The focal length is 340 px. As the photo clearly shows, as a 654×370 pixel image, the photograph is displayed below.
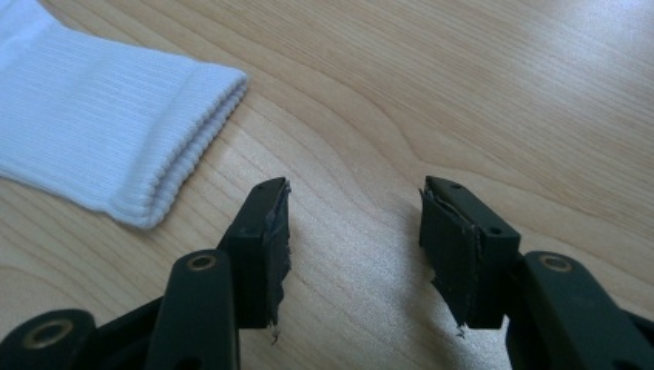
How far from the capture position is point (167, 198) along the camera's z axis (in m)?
0.114

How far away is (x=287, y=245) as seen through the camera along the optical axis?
10.7 cm

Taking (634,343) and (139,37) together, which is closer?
(634,343)

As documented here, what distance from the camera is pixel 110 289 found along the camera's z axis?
107 mm

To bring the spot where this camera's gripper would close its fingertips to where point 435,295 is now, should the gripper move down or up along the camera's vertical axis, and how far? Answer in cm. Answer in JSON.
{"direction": "down", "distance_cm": 2.8}

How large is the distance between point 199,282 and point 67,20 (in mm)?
177

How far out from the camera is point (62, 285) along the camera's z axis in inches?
4.25

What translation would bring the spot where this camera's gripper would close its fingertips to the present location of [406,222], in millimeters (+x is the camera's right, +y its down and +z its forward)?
(18, 6, 1)

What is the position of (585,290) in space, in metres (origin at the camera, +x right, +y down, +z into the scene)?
(0.044, 0.018, 0.057)

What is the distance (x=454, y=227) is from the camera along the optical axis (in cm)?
7.5

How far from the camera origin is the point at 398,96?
13.7 centimetres

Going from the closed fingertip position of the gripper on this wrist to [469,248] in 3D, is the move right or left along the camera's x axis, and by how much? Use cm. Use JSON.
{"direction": "right", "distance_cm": 2.1}

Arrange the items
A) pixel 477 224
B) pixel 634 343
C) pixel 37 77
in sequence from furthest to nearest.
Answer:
pixel 37 77 > pixel 477 224 > pixel 634 343

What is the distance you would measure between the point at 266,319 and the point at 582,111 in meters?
0.140

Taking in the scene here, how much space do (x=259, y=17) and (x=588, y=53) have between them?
14.8 centimetres

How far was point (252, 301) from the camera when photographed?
69 millimetres

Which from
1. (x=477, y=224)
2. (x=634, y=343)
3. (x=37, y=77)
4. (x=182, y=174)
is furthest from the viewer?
(x=37, y=77)

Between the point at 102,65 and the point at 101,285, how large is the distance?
93 mm

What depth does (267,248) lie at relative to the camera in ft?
0.227

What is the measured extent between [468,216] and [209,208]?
0.085 metres

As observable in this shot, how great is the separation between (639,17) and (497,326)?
6.67 inches

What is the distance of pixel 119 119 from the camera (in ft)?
0.423

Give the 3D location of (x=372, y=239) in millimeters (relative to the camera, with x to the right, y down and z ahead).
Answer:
(15, 18, 111)

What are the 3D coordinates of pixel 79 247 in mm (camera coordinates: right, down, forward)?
(-84, 21, 113)

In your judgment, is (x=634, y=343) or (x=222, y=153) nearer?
(x=634, y=343)

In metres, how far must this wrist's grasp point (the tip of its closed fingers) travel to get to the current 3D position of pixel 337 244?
0.014
